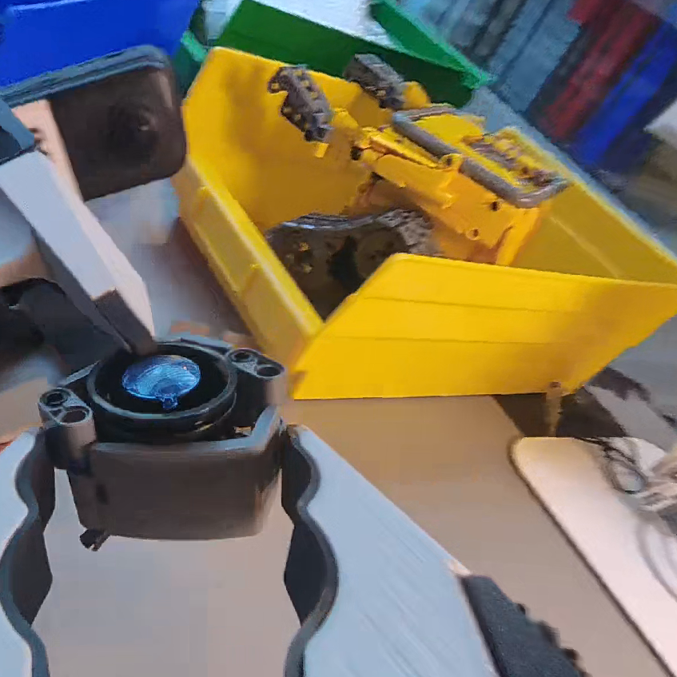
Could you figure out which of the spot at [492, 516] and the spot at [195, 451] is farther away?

The spot at [492, 516].

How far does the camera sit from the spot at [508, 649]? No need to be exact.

Roughly 8 centimetres.

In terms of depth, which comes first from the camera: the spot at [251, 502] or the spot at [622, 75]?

The spot at [251, 502].

